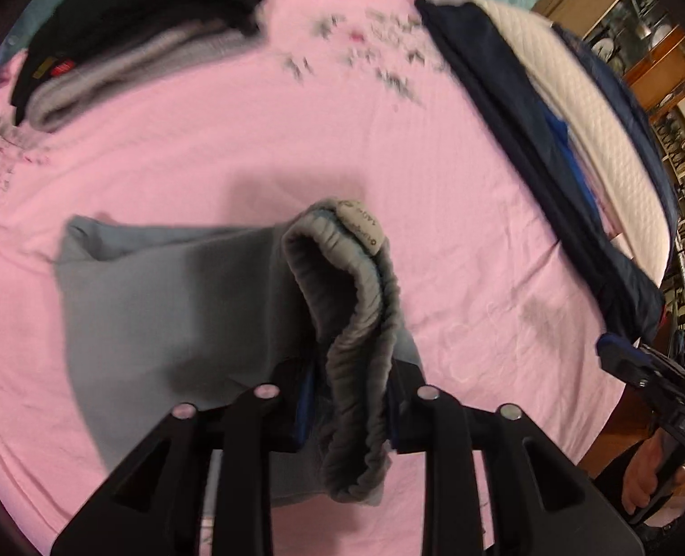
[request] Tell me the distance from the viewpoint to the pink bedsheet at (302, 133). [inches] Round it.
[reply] Around 8 in
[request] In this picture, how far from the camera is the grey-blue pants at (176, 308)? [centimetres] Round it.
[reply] Around 12 cm
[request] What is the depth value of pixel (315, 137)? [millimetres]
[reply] Around 198 mm
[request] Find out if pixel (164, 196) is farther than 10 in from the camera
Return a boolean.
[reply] False
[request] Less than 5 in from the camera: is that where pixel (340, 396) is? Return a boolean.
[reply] True
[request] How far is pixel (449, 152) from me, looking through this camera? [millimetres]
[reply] Around 234 mm
